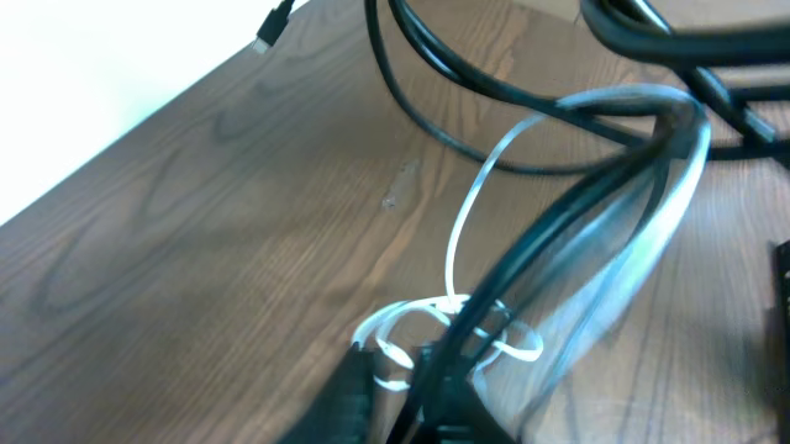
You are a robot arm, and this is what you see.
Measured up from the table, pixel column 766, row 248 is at 0.00 meters.
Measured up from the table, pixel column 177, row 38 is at 0.06 meters.
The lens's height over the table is 0.36 meters.
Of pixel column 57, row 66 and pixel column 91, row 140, pixel column 57, row 66 is higher.
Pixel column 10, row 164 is 0.04 meters above the table.
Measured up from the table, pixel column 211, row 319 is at 0.00 meters.
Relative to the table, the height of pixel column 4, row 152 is 0.06 meters.
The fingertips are 0.26 meters off the table.
